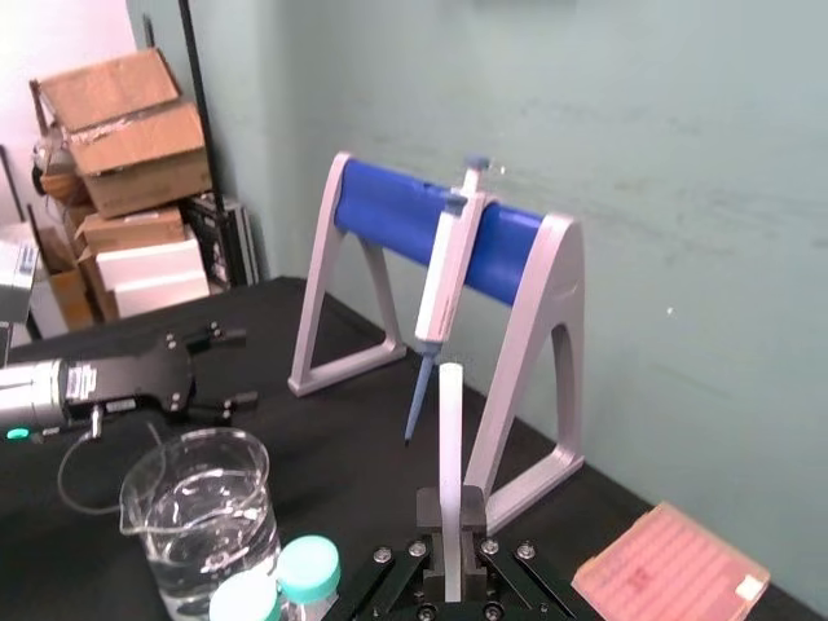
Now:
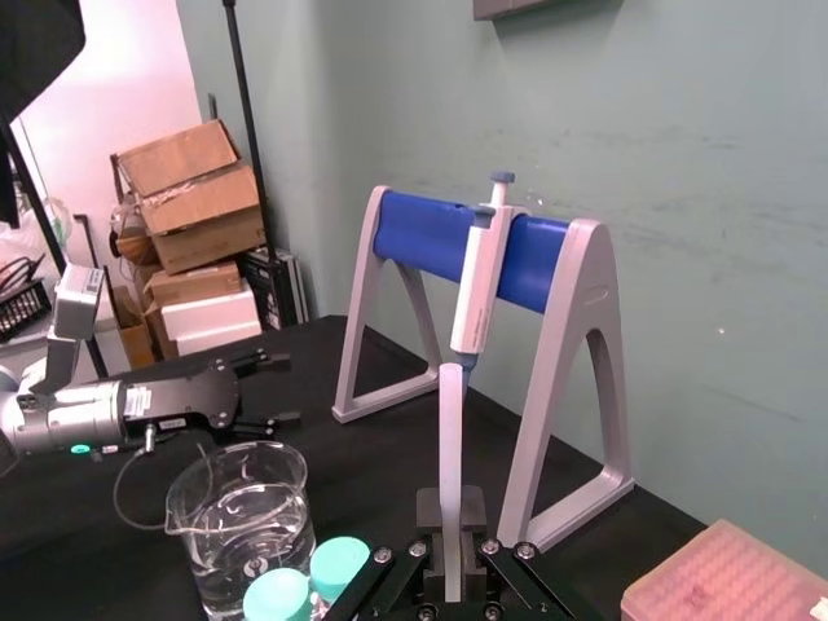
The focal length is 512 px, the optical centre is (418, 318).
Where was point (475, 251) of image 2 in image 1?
[445, 240]
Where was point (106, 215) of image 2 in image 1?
[27, 147]
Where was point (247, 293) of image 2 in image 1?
[192, 242]
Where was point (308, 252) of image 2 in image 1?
[257, 202]
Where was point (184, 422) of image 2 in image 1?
[133, 404]
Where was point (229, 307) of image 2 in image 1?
[172, 257]
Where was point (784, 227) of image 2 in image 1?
[737, 215]
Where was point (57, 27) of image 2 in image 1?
out of view
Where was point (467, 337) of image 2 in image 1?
[433, 324]
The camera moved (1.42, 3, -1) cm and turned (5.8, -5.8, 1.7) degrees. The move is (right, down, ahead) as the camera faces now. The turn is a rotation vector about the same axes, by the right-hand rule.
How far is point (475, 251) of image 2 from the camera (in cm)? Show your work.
In image 1: (445, 240)
Lens distortion: small
With the camera's turn undone = (445, 240) rotated by (-5.8, 5.8, -1.7) degrees = (495, 290)
Shift in y = 290 - 251 = 39 px
Pixels from centre = 290 - 318 = -28 px
Depth = (focal length * move down - pixels from centre * move ahead) / shift = (512 * 3 - (-28) * (-1)) / 39 = (1536 - 28) / 39 = 1508 / 39 = 38.7 cm
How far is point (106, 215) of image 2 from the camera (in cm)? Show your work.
In image 1: (27, 147)
Lens distortion: small
With the camera's turn undone = (27, 147) rotated by (-5.8, 5.8, -1.7) degrees = (108, 222)
Shift in y = 222 - 215 = 7 px, too small to triangulate
Estimated depth ~ 227.0 cm
